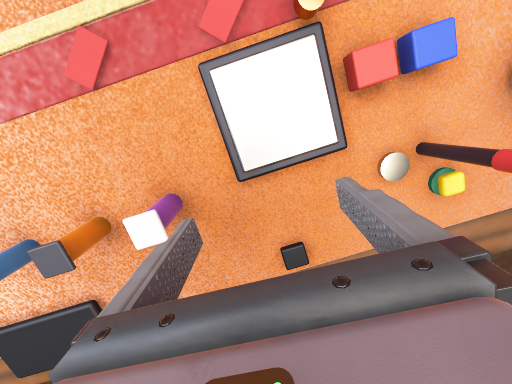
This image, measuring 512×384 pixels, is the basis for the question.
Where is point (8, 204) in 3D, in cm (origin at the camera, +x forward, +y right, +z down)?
(30.1, -31.1, 1.6)

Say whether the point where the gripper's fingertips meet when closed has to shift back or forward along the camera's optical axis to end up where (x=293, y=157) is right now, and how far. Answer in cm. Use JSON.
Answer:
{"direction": "forward", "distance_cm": 9.8}

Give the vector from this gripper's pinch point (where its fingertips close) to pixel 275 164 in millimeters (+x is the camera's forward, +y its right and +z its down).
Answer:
(102, 16, -49)

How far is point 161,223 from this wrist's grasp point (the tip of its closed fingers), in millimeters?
107

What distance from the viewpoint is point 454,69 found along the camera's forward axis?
0.897 feet

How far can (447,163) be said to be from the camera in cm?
30.3

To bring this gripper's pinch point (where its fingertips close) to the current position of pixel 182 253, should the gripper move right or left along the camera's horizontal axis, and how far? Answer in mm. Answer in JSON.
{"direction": "left", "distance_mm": 55}

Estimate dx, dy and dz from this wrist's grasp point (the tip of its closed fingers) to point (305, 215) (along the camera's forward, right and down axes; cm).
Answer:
(13.2, 5.8, 1.5)

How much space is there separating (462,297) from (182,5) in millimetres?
315

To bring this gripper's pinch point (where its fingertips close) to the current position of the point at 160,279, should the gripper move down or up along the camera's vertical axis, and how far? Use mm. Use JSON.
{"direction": "down", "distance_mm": 29}

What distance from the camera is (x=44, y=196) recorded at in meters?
0.30

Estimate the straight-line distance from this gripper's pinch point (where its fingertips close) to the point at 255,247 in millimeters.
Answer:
154

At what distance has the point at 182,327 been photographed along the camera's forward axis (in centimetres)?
6.5

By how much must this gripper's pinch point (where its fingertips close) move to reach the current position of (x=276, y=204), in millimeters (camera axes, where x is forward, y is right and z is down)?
(126, 19, 0)

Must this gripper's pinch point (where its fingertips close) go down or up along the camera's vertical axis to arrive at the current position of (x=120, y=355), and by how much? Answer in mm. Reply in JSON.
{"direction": "down", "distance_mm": 26}

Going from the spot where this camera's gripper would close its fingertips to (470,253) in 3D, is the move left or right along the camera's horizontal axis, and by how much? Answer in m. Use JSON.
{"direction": "right", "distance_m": 0.057}

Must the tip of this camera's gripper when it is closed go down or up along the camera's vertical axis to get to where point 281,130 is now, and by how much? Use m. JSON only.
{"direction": "up", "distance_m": 0.086}

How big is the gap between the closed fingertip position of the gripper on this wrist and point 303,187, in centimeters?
13.4

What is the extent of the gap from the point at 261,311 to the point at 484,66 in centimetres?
37.8

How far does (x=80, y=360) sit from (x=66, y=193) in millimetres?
305
